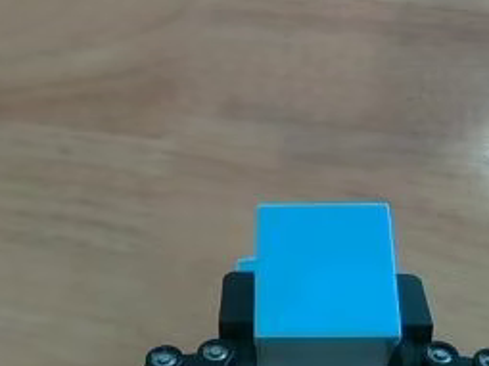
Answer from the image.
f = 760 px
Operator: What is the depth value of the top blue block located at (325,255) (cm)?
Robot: 16.2 centimeters
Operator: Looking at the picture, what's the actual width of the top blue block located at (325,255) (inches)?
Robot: 1.1 inches
